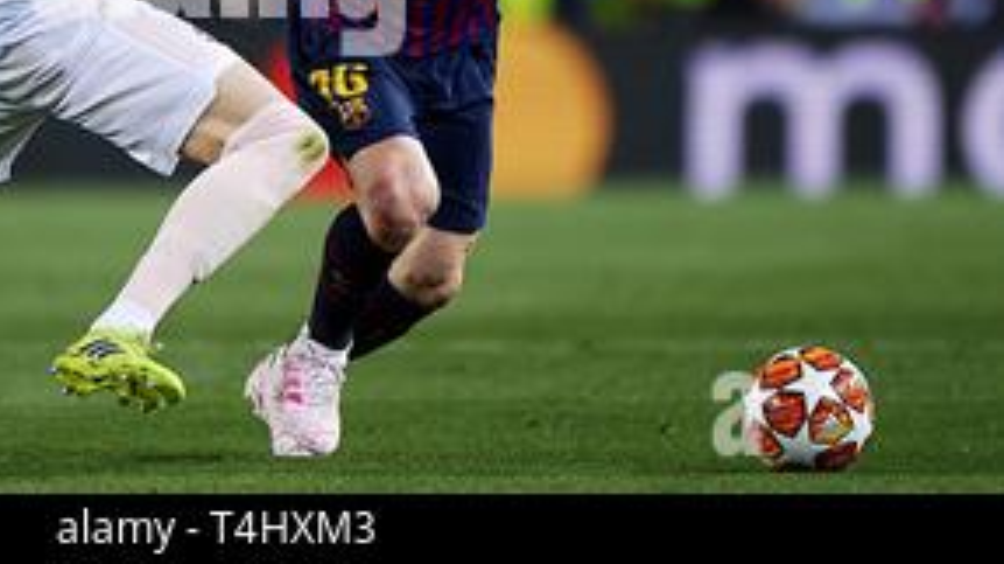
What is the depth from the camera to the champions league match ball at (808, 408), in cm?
1687.5
